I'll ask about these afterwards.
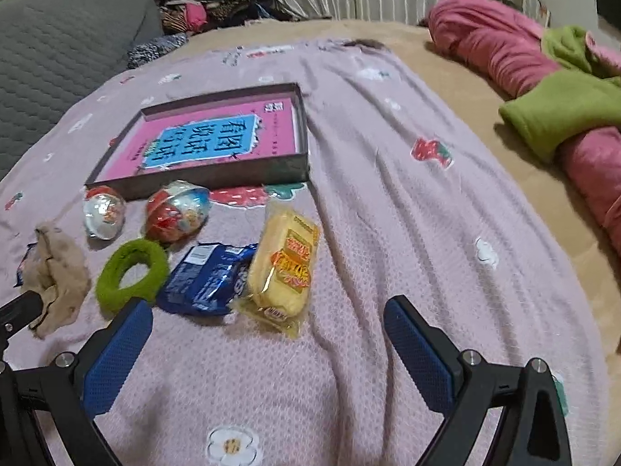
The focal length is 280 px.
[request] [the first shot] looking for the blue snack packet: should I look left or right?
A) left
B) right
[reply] A
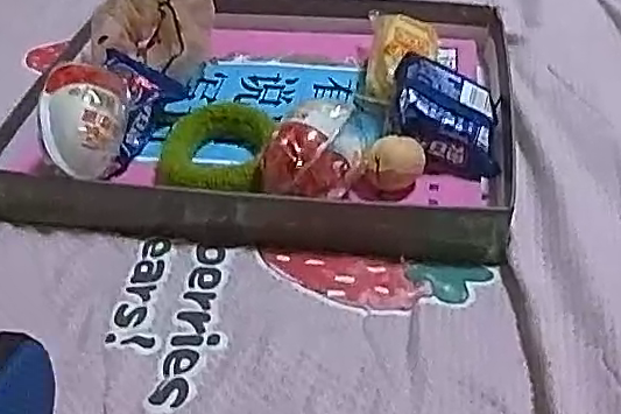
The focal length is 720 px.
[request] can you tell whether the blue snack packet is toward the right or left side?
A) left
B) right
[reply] B
